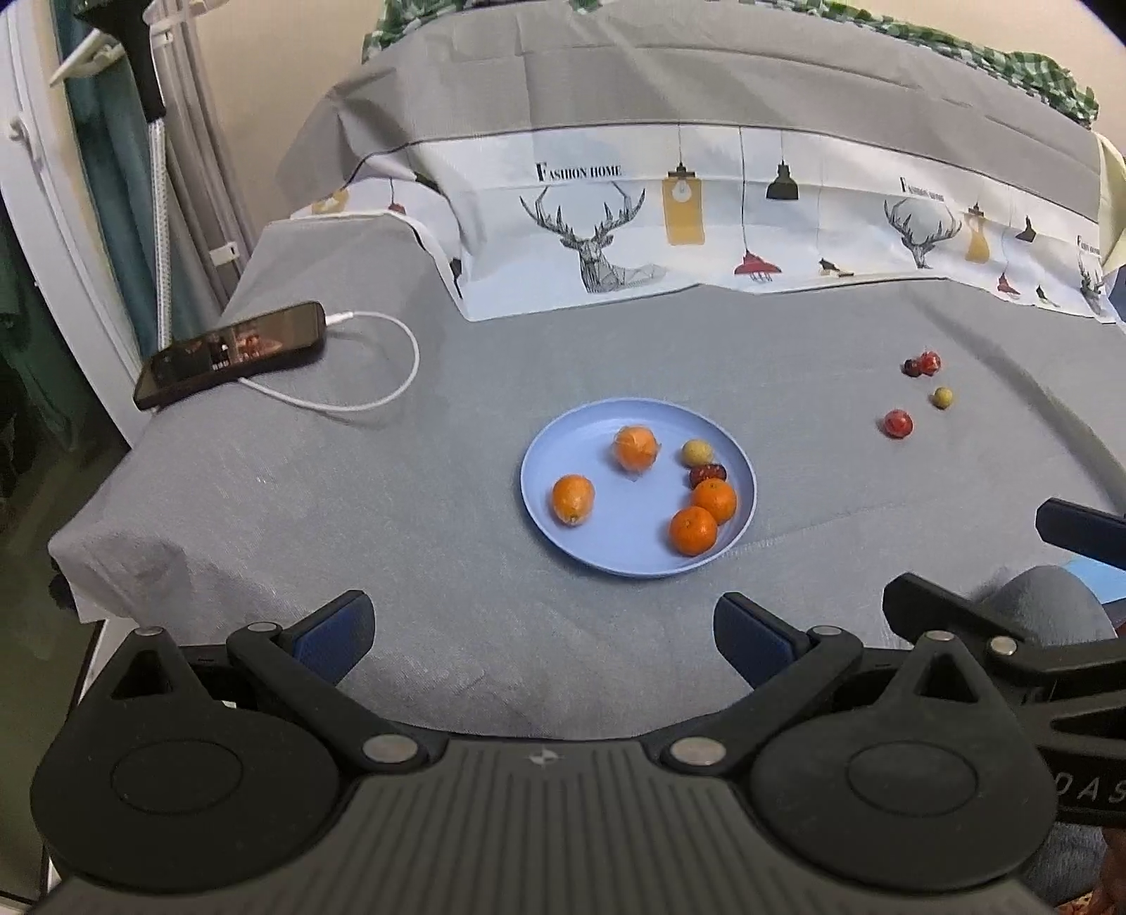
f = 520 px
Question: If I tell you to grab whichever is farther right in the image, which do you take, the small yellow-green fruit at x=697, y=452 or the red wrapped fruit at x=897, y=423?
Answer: the red wrapped fruit

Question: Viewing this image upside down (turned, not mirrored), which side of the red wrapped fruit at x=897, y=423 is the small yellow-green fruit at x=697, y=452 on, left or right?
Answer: right

